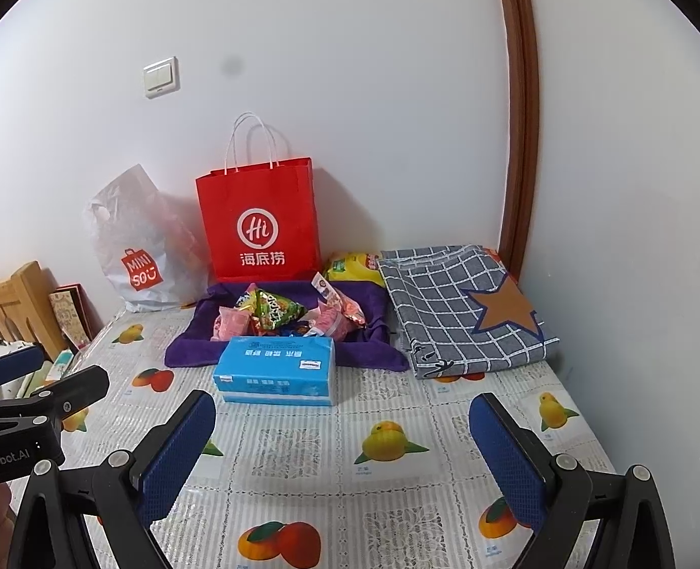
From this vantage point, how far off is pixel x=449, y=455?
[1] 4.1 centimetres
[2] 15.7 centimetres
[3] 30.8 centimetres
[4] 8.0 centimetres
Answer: 3
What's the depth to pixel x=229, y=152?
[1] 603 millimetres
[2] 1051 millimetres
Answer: 1
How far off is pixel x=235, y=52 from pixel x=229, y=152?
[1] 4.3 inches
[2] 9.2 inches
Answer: 2
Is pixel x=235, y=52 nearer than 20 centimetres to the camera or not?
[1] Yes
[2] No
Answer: 2
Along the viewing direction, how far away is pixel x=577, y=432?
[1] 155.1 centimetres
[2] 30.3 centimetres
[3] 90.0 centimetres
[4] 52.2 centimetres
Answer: 2
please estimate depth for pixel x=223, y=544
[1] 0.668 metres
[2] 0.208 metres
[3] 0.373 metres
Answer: 2
